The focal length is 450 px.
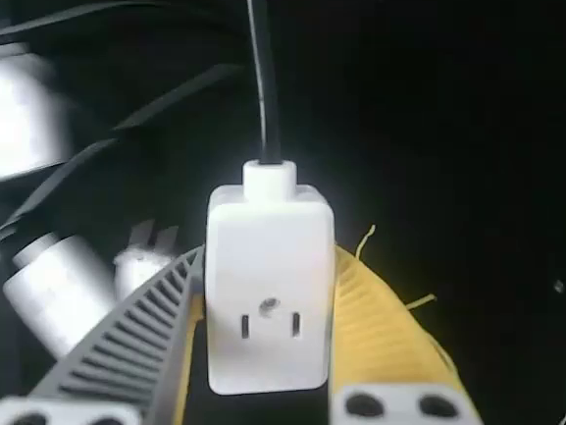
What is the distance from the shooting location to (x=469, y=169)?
0.774ft

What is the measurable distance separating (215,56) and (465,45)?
0.413 feet

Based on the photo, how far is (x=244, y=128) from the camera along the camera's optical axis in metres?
0.23

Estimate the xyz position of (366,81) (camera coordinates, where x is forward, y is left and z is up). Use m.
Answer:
(0.227, -0.042, 0.066)

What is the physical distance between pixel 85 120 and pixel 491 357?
0.822 feet

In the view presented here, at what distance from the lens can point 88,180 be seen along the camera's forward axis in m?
0.23

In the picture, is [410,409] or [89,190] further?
[89,190]

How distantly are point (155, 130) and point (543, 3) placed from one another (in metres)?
0.20

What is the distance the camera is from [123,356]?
0.09 metres

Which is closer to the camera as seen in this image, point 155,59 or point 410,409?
point 410,409

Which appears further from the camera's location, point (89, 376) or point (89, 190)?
point (89, 190)

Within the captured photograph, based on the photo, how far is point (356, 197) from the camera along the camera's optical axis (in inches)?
9.28

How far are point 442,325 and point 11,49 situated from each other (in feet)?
0.88

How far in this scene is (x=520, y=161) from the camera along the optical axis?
0.24 meters

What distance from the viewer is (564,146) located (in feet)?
0.77

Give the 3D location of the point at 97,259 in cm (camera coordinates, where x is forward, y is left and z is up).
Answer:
(23.4, 9.8, -2.5)

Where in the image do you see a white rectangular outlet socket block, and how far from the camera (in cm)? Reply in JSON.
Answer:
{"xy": [269, 227], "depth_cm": 11.2}

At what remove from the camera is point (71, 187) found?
228 millimetres
